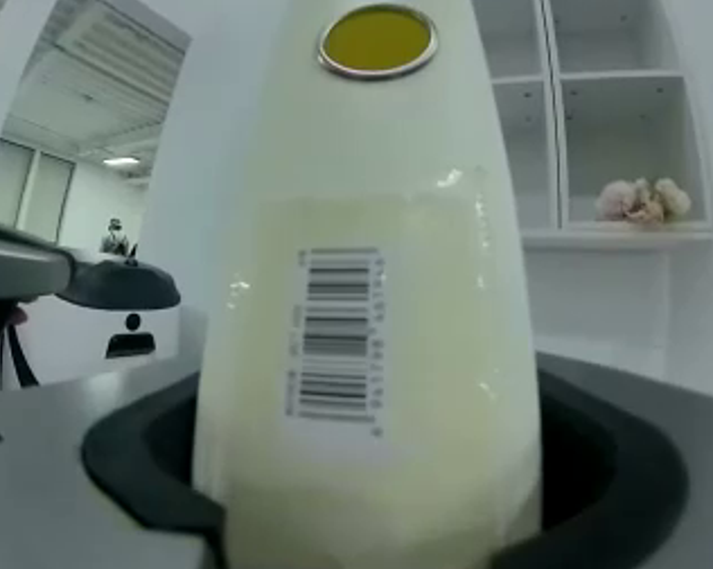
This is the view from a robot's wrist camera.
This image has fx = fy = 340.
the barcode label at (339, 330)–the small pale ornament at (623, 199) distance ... 0.635 m
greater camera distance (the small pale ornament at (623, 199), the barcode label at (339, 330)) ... The small pale ornament
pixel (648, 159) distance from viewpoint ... 0.603 m
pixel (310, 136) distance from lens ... 0.081 m
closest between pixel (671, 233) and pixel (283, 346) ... Pixel (283, 346)
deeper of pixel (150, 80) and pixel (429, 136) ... Pixel (150, 80)
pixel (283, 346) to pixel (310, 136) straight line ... 0.051 m
